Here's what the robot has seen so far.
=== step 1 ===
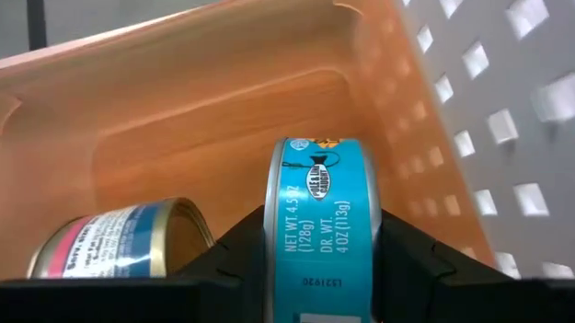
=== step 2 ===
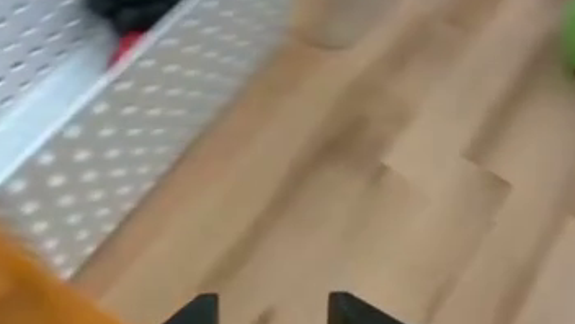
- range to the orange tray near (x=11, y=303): 12.4 in.
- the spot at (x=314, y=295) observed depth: 13.5 in.
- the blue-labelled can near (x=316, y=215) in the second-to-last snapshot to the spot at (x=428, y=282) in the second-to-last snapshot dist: 1.3 in.
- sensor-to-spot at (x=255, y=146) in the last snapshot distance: 16.1 in.
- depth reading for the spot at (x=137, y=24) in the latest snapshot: 16.0 in.
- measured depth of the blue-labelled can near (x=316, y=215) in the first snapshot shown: 3.4 in.
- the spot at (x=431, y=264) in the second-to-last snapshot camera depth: 2.5 in.
